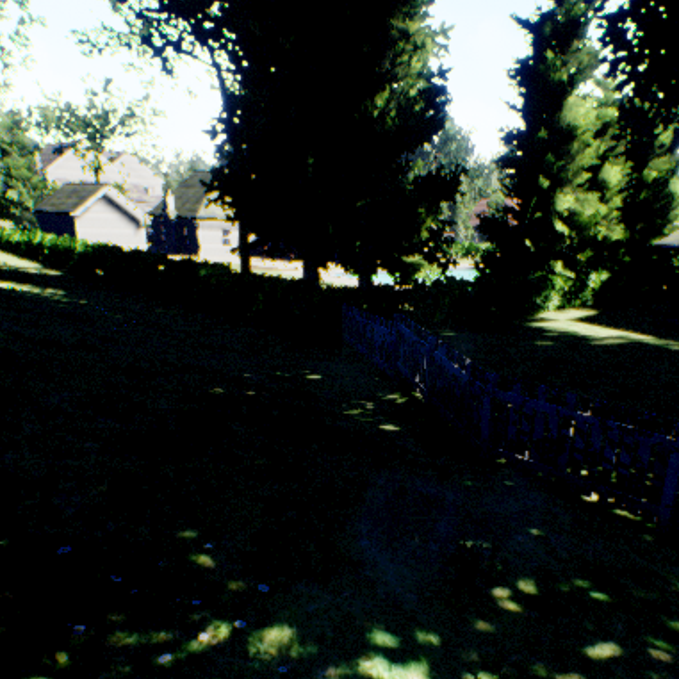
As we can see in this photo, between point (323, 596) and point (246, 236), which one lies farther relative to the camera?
point (246, 236)

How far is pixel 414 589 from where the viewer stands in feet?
13.7

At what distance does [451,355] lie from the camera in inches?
344

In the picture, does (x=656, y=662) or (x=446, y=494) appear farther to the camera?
(x=446, y=494)

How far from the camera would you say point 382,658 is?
3.36m

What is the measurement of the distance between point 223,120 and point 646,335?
21.8 m

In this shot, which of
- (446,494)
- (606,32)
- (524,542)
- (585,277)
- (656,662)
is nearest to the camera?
(656,662)

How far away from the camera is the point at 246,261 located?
105 ft

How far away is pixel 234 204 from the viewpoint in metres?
32.0

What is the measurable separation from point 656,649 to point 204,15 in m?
33.9

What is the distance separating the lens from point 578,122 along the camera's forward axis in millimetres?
28535

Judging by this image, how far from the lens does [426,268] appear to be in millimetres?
28913

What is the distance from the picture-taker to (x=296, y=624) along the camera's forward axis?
143 inches

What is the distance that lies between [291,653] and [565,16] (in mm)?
31010

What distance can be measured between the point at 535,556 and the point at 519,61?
2812 cm

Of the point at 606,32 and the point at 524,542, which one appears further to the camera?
the point at 606,32

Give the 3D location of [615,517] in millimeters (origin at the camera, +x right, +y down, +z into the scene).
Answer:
(3118, 2011, 5821)

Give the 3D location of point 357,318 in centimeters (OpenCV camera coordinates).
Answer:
(63, -49, 1688)

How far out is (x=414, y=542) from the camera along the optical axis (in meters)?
4.87

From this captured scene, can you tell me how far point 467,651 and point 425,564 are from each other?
1054 mm

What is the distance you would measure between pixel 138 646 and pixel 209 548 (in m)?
1.12

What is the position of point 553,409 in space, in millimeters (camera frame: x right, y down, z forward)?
(2615, 861, 6575)

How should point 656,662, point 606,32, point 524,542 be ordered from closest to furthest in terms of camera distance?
1. point 656,662
2. point 524,542
3. point 606,32
